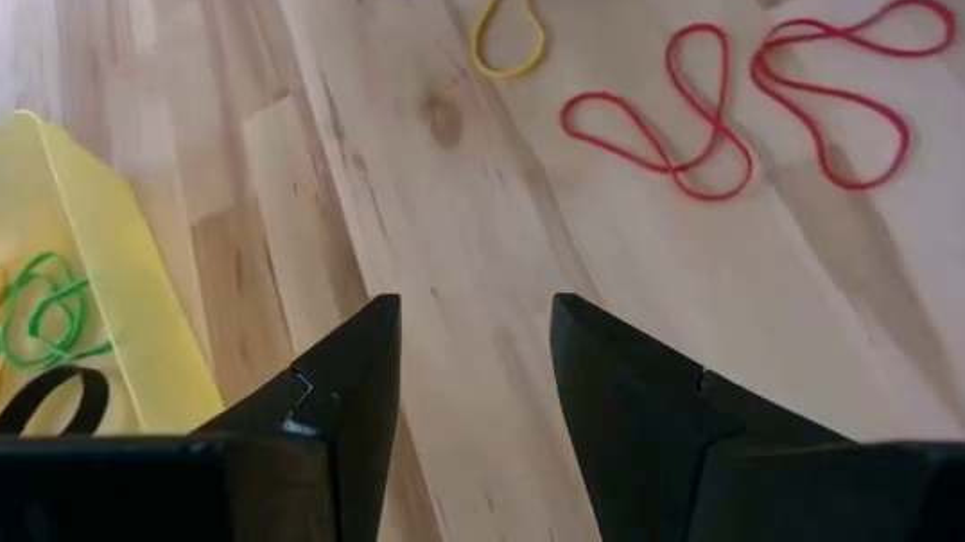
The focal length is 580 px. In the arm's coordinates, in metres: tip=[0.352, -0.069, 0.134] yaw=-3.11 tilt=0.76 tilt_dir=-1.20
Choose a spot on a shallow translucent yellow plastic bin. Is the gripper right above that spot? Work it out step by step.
Shallow translucent yellow plastic bin: at (22, 198)
Going straight down, the gripper lands at: (568, 389)
Gap right in the picture ≈ -0.295 m
Gap up in the picture ≈ 0.110 m
Picture right, in the arm's axes = (cos(yaw), sin(yaw)) = (cos(-3.11), sin(-3.11)) = (-1.000, -0.032)
Picture up, in the arm's axes = (-sin(yaw), cos(yaw)) = (0.032, -1.000)
Move = gap right × picture right + gap up × picture up = -0.295 × (-1.000, -0.032) + 0.110 × (0.032, -1.000) = (0.299, -0.101) m
Target = tip + move = (0.352, -0.069) + (0.299, -0.101) = (0.651, -0.170) m
Distance to move = √(0.299² + (-0.101)²) = 0.316 m
Lined up (within 0.02 m)? 0.316 ≥ 0.02, so no
